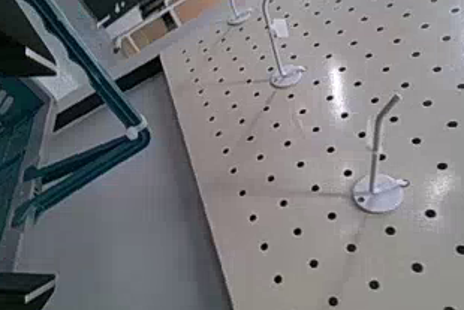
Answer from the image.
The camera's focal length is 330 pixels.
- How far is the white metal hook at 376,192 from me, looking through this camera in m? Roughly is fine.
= 0.24
